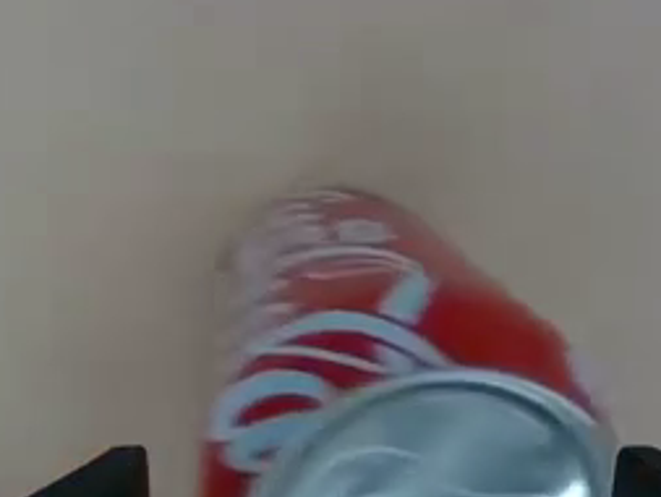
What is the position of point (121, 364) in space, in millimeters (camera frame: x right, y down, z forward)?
(-51, 29, 205)

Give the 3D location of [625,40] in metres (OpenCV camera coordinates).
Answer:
(0.072, -0.050, 0.214)

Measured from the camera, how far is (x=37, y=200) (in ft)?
0.642

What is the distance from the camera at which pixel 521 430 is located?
89mm

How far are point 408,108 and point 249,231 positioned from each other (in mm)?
48

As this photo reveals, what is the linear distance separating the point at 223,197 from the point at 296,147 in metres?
0.021

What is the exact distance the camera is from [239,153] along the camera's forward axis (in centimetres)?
20.2

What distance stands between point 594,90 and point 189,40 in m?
0.099

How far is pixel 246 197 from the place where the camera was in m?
0.204

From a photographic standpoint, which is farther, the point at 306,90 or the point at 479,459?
the point at 306,90

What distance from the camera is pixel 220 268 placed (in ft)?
0.672

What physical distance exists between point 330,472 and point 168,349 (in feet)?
0.415

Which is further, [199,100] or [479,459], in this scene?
[199,100]

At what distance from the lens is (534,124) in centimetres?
21.4

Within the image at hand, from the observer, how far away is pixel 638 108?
218mm

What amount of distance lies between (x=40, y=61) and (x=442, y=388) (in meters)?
0.140

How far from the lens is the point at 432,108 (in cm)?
20.9

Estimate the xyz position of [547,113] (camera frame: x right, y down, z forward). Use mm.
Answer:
(53, -32, 214)

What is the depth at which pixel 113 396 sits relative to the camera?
8.09 inches

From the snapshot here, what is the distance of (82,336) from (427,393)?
0.134m
